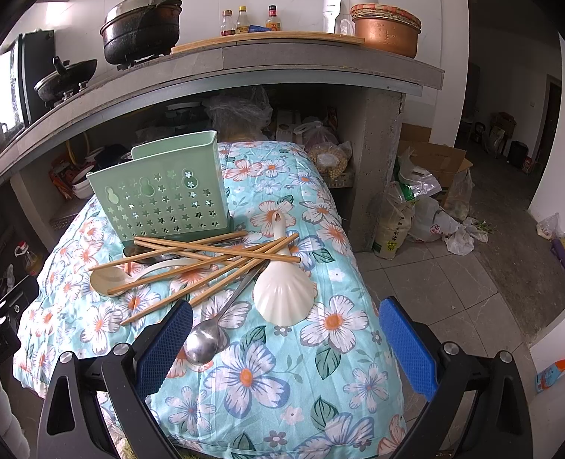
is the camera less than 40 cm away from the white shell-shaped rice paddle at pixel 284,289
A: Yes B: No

A

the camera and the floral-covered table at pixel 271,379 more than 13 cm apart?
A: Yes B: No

A

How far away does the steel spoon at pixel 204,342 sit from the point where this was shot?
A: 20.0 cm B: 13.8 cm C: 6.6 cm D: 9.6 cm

A

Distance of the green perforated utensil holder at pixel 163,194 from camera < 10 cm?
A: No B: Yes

A

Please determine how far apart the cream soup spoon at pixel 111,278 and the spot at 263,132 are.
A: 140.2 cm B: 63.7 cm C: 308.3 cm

B

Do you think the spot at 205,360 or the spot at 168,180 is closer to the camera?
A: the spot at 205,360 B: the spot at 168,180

A

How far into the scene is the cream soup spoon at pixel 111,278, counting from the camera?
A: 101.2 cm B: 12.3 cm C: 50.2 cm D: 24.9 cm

D

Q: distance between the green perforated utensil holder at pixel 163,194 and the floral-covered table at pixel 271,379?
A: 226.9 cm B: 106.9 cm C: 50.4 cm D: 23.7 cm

D

